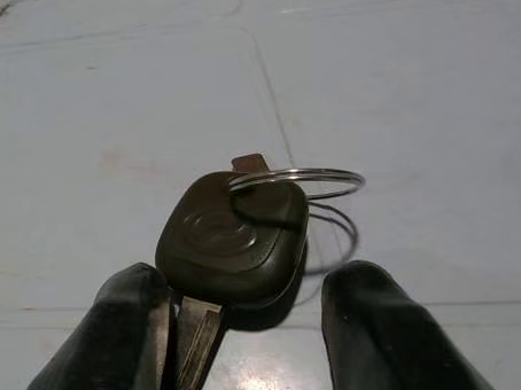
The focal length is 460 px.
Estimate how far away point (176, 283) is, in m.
0.107
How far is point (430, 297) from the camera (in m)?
0.102
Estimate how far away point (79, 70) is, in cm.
15.9
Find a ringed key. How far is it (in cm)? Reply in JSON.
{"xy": [231, 246], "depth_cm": 10.5}
